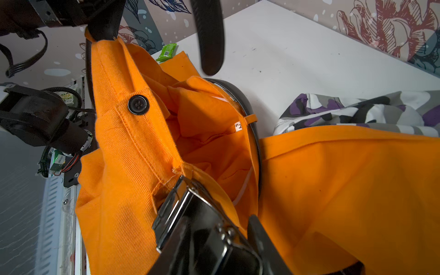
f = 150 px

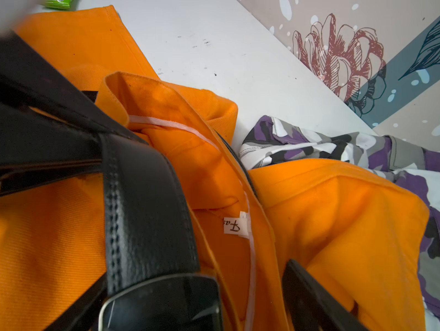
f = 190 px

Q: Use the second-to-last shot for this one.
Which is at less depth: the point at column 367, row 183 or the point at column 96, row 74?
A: point at column 96, row 74
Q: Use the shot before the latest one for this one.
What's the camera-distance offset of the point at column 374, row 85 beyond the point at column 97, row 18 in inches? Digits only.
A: 6.8
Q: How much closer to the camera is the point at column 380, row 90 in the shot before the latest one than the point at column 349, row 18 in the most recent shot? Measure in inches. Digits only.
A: 4.2
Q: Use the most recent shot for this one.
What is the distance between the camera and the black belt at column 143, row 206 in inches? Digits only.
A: 2.7
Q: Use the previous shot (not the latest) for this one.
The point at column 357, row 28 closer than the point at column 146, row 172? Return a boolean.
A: False
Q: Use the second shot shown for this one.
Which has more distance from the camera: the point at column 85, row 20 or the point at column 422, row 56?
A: point at column 422, row 56
